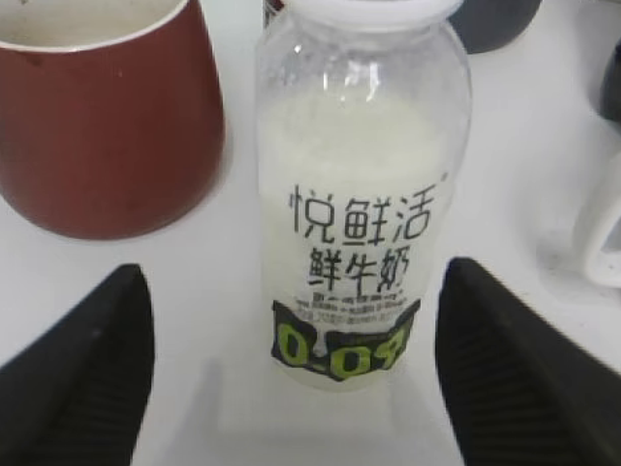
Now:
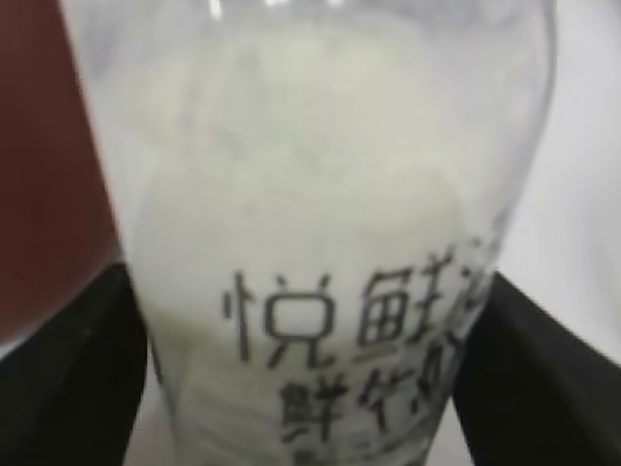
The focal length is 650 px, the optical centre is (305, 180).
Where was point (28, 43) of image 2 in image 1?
[179, 59]
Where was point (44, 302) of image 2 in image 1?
[171, 213]
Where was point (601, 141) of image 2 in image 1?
[542, 133]
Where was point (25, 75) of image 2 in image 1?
[176, 76]
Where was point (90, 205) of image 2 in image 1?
[201, 156]
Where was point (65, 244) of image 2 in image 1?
[186, 178]
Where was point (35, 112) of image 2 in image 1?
[179, 97]
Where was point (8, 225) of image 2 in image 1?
[160, 162]
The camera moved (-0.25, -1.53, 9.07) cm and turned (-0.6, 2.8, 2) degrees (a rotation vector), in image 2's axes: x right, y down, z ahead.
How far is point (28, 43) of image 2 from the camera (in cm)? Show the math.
Match in image 1: (179, 59)
Lens distortion: small
With the camera's turn undone = (179, 59) rotated by (0.6, -2.8, -2) degrees = (141, 56)
Shift in x = 141 - 28 = 113 px
Pixels from centre = 141 - 305 = -164 px
Depth = (focal length * move right - pixels from centre * move ahead) / shift = (650 * (-0.25) - (-164) * 9.07) / 113 = (-162.5 - (-1487.48)) / 113 = 1324.98 / 113 = 11.7 cm
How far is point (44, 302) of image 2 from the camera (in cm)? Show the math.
Match in image 1: (171, 213)
Lens distortion: small
With the camera's turn undone = (171, 213) rotated by (0.6, -2.8, -2) degrees = (139, 212)
Shift in x = 139 - 44 = 95 px
Pixels from centre = 139 - 305 = -166 px
Depth = (focal length * move right - pixels from centre * move ahead) / shift = (650 * (-0.25) - (-166) * 9.07) / 95 = (-162.5 - (-1505.62)) / 95 = 1343.12 / 95 = 14.1 cm
